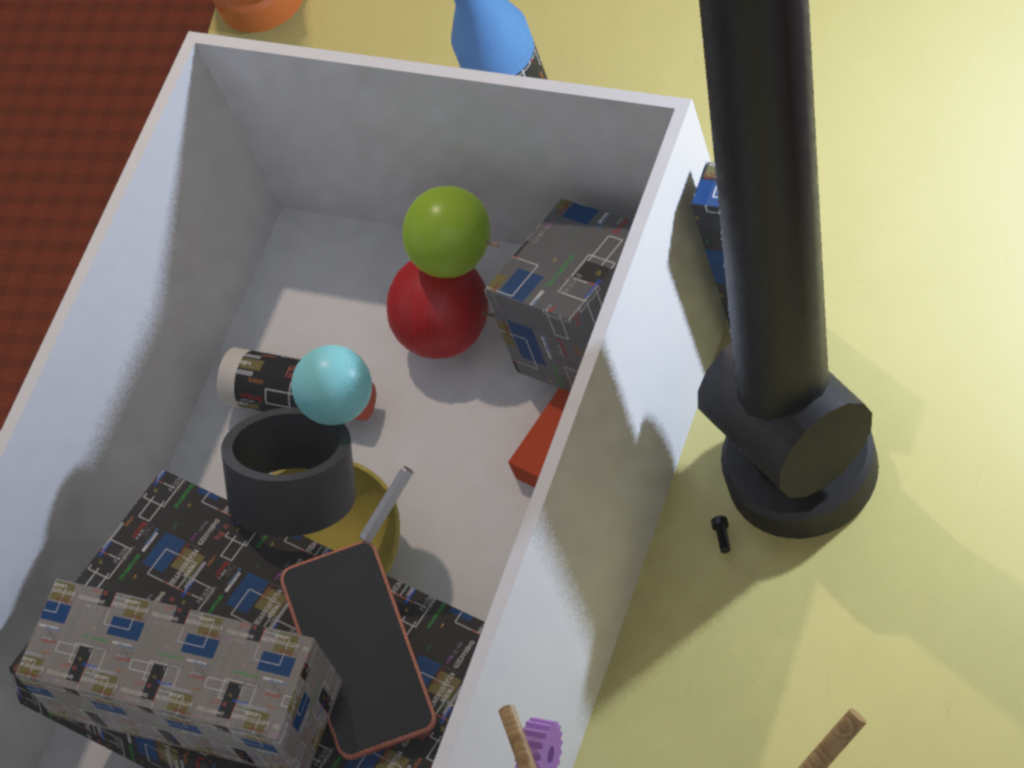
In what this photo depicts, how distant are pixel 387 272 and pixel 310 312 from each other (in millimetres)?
68

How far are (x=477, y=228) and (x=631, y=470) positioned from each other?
0.226 metres

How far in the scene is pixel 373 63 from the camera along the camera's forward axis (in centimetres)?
204.6

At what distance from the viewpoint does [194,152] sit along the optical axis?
212.5cm

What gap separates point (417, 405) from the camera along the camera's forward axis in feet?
7.040

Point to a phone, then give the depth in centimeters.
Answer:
(360, 648), 190.4 centimeters

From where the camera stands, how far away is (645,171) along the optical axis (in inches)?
80.54

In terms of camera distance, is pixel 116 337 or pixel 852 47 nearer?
pixel 116 337

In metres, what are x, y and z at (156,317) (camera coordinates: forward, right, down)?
(2.113, -0.267, -0.050)

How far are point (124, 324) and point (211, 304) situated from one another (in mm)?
133

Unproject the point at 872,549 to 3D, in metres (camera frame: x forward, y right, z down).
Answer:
(1.994, 0.256, 0.117)

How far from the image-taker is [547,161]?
6.820 feet

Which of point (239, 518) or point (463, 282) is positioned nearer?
point (239, 518)

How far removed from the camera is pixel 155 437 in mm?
2142

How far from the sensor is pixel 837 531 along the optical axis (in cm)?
200.8

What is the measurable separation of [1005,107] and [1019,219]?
0.346 feet

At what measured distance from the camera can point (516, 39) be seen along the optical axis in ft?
6.975

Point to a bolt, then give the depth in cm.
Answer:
(721, 532), 201.9 cm
